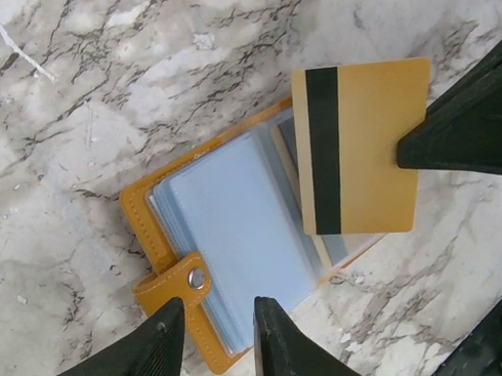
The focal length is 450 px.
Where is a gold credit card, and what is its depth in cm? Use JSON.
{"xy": [370, 143], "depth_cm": 19.3}
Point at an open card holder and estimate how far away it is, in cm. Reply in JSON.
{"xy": [139, 215], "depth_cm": 18.9}
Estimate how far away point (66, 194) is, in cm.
18.9
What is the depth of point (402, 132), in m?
0.189
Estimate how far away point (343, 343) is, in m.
0.283
